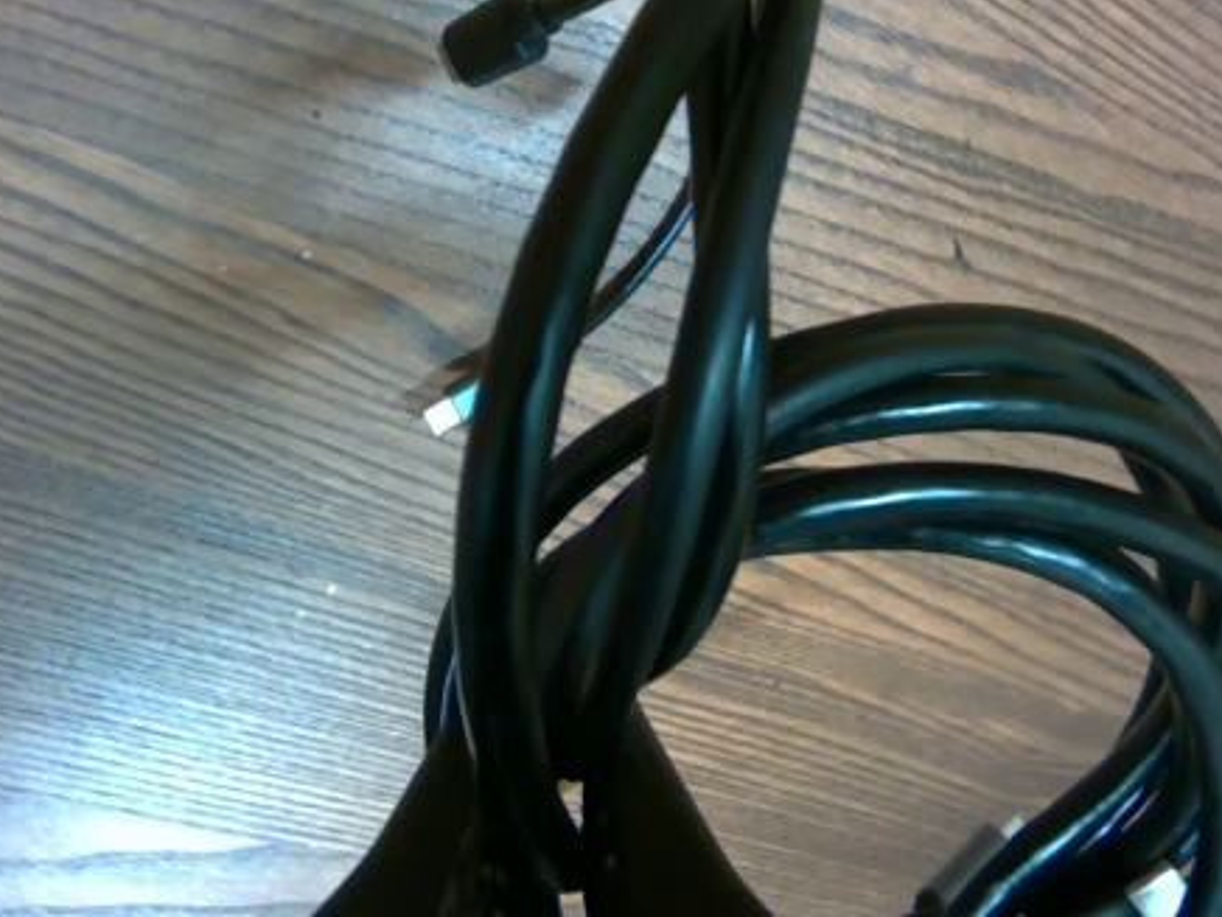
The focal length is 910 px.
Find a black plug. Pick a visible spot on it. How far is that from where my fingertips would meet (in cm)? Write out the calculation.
Where the fingertips would meet: at (557, 736), depth ≈ 9.5 cm
Black plug: at (497, 37), depth ≈ 21.0 cm
Forward = object depth - fingertip depth = 21.0 - 9.5 = 11.5 cm
Right of the fingertips ≈ -1.5 cm
Down from the fingertips ≈ -12.0 cm
Straight-line distance = √(forward² + right² + down²) = √(11.5² + (-1.5)² + (-12.0)²) = 16.7 cm
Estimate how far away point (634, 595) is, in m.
0.077
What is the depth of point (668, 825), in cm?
6.4
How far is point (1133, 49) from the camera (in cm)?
25.8
